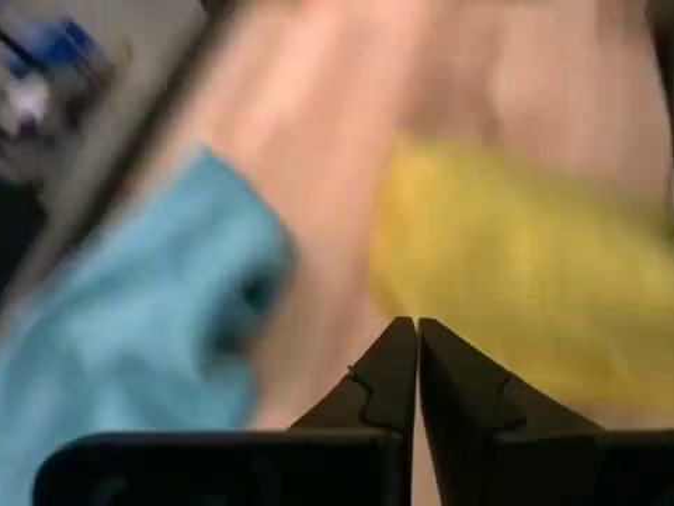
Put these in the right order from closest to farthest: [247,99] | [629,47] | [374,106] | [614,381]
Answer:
1. [614,381]
2. [629,47]
3. [374,106]
4. [247,99]

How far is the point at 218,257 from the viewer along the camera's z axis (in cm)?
26.7

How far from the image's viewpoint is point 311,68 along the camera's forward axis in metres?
0.339

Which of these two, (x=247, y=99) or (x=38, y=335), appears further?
(x=247, y=99)

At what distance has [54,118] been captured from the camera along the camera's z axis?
288.1 centimetres

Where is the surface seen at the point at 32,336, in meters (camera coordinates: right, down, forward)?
(-0.181, 0.050, 0.285)

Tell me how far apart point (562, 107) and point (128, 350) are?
0.810ft

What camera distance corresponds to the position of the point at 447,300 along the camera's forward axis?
13.7 centimetres

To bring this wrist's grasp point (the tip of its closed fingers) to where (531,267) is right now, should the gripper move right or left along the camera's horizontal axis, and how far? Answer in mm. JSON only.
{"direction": "right", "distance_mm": 36}

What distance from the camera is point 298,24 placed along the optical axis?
0.379 meters

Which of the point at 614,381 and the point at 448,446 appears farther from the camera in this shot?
the point at 614,381

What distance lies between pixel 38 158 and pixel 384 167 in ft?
10.450

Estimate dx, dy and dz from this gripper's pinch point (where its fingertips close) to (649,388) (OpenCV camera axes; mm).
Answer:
(65, 16, 6)

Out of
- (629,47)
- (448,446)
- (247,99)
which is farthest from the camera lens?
(247,99)

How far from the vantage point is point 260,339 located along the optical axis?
240mm

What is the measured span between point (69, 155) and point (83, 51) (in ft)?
2.955

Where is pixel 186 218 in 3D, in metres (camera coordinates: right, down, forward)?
(-0.095, -0.022, 0.298)

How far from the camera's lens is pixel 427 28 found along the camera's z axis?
0.968 ft

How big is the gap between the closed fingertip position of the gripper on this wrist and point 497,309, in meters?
0.035

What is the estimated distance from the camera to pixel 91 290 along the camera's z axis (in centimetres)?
28.9

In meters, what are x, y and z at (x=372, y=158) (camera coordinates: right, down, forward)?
(0.021, -0.055, 0.264)

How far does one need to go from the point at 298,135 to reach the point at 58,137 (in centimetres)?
308.8

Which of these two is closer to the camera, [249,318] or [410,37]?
[249,318]

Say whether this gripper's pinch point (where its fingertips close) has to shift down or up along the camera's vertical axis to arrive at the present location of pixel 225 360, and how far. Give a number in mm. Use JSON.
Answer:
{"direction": "down", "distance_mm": 30}

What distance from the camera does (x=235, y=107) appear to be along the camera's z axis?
0.363 metres

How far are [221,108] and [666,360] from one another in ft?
1.141

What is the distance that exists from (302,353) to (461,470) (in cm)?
16.1
